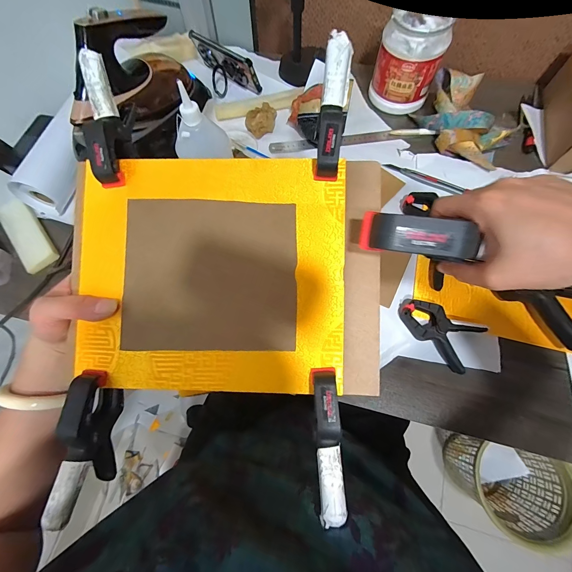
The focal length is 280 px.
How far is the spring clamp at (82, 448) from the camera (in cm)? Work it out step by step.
Edges: (87, 370), (61, 530)
Physical size across the line of sight ≈ 14.2 cm
Size in pixels = √((87 − 61)² + (530 − 370)²) = 162 px
Depth = focal length × physical size ÷ size in pixels = 280 × 14.2 ÷ 162 = 24.5 cm
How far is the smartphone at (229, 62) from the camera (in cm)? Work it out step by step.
Edges: (189, 31), (261, 92)
Physical size across the line of sight ≈ 19.1 cm
Size in pixels = √((261 − 189)² + (92 − 31)²) = 94 px
Depth = focal length × physical size ÷ size in pixels = 280 × 19.1 ÷ 94 = 56.9 cm
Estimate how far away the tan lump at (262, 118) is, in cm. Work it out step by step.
Edges: (246, 128), (276, 110)
Physical size across the line of sight ≈ 6.7 cm
Size in pixels = √((276 − 246)² + (128 − 110)²) = 35 px
Depth = focal length × physical size ÷ size in pixels = 280 × 6.7 ÷ 35 = 53.6 cm
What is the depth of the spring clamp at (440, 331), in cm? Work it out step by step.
Edges: (404, 299), (463, 374)
Physical size across the line of sight ≈ 13.2 cm
Size in pixels = √((463 − 404)² + (374 − 299)²) = 95 px
Depth = focal length × physical size ÷ size in pixels = 280 × 13.2 ÷ 95 = 38.9 cm
